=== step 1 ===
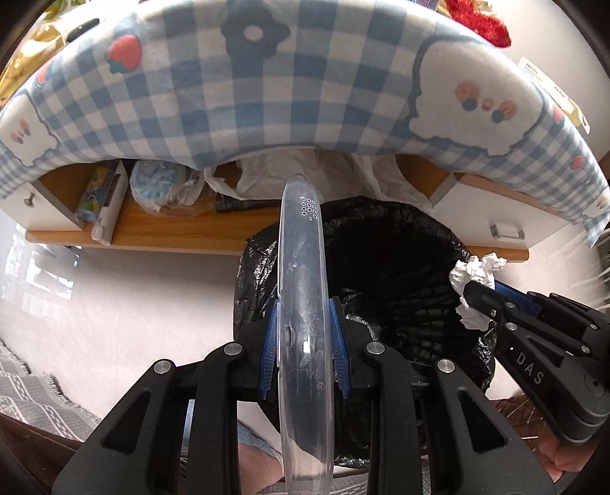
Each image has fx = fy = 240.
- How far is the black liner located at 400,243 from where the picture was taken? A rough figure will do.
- about 27cm
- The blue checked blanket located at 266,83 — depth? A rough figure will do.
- about 9cm
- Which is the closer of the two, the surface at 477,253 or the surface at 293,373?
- the surface at 293,373
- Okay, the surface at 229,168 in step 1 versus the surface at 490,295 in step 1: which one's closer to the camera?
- the surface at 490,295 in step 1
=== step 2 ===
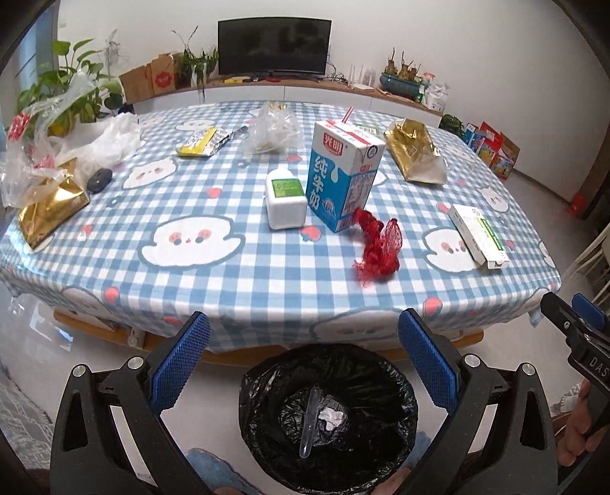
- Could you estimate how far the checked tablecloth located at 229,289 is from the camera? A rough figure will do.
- about 21cm
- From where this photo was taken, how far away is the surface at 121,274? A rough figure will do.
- about 20cm
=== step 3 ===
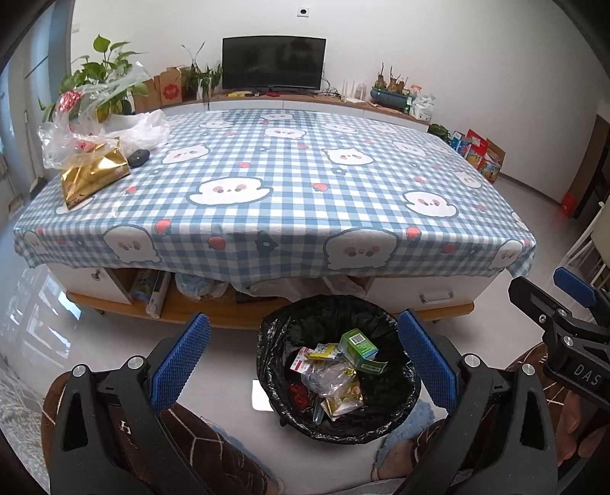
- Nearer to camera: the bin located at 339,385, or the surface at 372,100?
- the bin located at 339,385
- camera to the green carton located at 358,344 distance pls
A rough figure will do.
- about 46cm
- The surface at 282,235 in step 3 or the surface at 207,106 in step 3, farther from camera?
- the surface at 207,106 in step 3
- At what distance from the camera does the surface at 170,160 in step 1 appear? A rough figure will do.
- about 13cm
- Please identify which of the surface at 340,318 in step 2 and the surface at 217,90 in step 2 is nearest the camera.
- the surface at 340,318 in step 2
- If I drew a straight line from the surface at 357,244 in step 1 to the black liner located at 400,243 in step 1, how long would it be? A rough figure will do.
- about 6cm
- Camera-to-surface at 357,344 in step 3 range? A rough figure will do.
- about 46cm
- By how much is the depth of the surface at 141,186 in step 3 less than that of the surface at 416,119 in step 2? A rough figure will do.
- 102cm
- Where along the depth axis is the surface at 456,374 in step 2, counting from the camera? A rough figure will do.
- about 6cm
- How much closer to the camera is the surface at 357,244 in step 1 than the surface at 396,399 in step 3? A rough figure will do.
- 7cm
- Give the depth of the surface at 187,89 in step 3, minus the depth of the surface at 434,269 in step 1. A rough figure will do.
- 96cm
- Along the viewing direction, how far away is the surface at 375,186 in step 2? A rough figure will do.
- about 33cm
